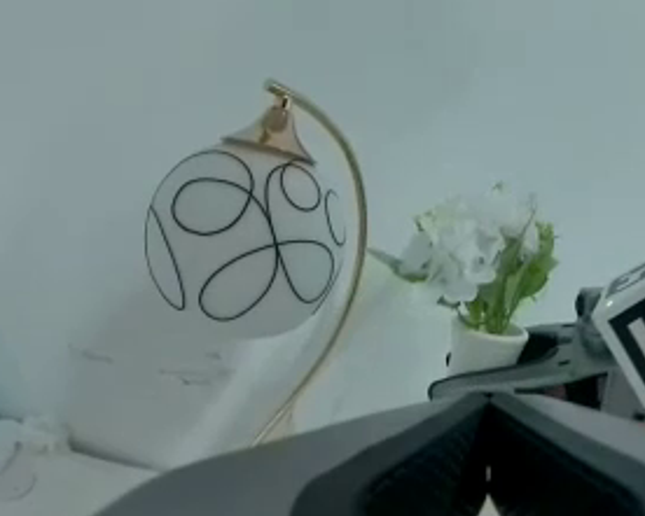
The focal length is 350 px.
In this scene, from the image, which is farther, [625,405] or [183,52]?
[183,52]

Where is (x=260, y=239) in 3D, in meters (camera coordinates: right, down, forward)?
(-0.033, -0.010, 0.201)

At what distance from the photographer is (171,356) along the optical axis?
40.1cm

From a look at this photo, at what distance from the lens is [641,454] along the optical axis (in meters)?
0.049

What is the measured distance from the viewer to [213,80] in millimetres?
364

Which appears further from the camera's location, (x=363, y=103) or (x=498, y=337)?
(x=363, y=103)

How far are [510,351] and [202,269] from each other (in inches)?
7.72

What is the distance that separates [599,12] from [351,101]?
41.6 centimetres

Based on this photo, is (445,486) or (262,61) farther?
(262,61)

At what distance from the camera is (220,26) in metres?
0.356

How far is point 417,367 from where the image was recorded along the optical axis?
0.391 meters

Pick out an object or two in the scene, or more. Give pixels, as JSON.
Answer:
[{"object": "flowers", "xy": [480, 250]}]

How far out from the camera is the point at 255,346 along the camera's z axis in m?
0.401

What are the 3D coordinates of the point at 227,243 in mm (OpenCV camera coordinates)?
(-50, -7, 200)

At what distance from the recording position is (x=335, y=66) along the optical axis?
36.0 centimetres

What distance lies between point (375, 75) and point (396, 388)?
351mm

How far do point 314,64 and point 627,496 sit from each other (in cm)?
41.0

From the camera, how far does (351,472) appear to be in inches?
2.68
